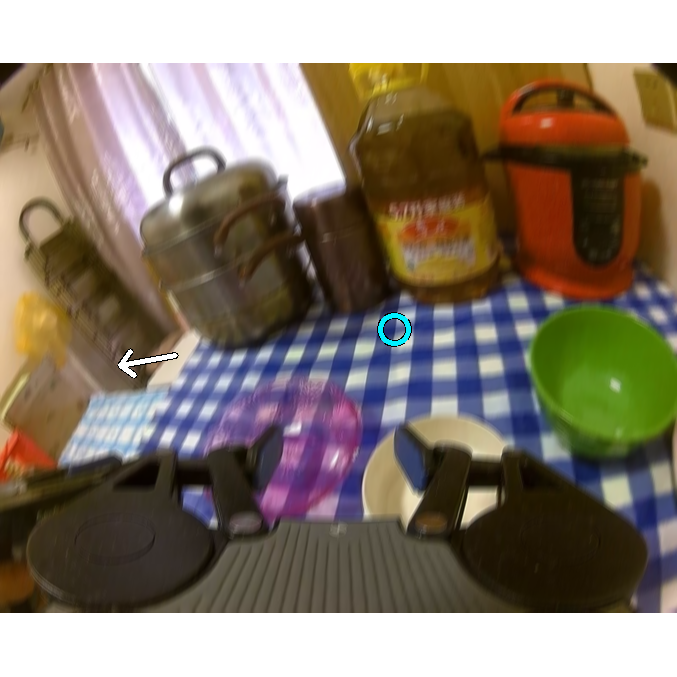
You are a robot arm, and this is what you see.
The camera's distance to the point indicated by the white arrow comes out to 1.789 m.
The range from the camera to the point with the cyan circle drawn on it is 0.439 m.
